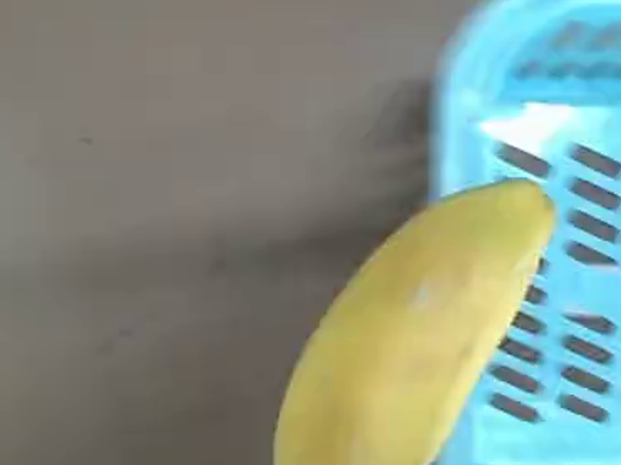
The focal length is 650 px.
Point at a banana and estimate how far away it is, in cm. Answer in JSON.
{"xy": [389, 368], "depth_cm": 12.6}
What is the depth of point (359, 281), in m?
0.136
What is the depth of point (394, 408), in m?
0.126
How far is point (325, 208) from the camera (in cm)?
36.6
